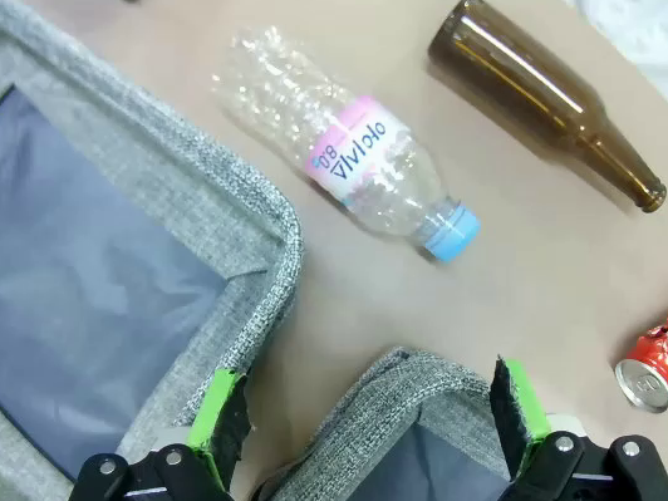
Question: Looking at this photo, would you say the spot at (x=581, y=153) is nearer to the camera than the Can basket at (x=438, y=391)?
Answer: No

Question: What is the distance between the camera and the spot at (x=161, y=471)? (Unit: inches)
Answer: About 3.5 inches

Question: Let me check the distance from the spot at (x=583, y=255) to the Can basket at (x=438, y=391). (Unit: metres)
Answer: About 0.183 metres

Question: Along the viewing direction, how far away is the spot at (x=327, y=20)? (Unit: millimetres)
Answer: About 289 millimetres

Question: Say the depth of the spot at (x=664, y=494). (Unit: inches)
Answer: About 2.5 inches

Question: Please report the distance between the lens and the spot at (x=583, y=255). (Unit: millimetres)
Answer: About 287 millimetres

